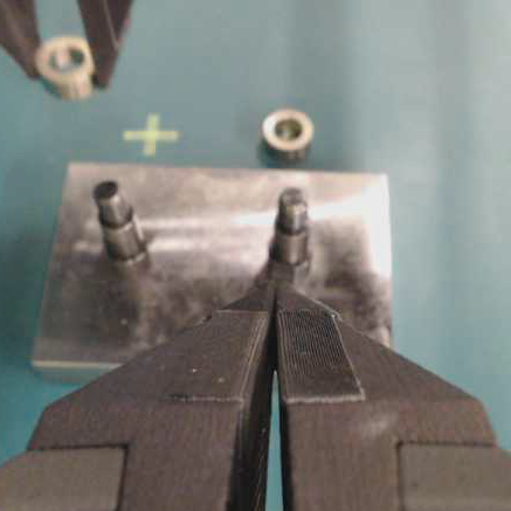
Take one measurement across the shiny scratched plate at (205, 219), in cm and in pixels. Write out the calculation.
Physical size ≈ 14.8 cm
Opposite edges: (49, 271), (389, 284)
Size in pixels = √((389 - 49)² + (284 - 271)²) = 340 px
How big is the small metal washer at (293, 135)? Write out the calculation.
Physical size ≈ 2.7 cm
Opposite edges: (262, 125), (311, 142)
Size in pixels = √((311 - 262)² + (142 - 125)²) = 52 px
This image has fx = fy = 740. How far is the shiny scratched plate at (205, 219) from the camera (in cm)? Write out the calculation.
Depth = focal length · physical size / size in pixels = 740 · 14.8 / 340 = 32.2 cm
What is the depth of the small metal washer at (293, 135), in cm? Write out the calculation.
Depth = focal length · physical size / size in pixels = 740 · 2.7 / 52 = 38.4 cm
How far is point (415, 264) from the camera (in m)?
0.353
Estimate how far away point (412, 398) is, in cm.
8.7
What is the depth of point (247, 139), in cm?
38.4
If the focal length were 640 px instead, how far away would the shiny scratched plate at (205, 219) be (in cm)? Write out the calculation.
Depth = focal length · physical size / size in pixels = 640 · 14.8 / 340 = 27.9 cm
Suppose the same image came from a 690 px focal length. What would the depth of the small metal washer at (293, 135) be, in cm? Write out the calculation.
Depth = focal length · physical size / size in pixels = 690 · 2.7 / 52 = 35.8 cm
